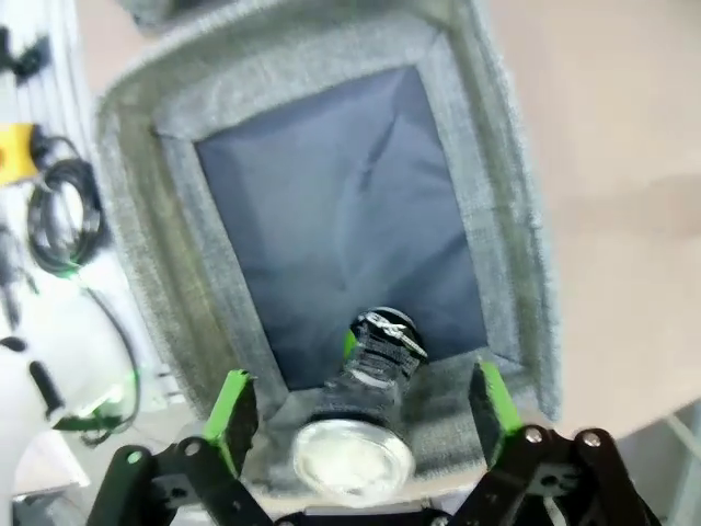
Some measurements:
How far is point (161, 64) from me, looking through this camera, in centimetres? 18.5
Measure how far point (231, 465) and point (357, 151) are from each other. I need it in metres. 0.205
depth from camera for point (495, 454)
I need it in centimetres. 10.3
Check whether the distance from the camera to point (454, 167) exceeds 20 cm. yes
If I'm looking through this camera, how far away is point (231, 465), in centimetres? 10.1
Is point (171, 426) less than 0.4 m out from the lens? no
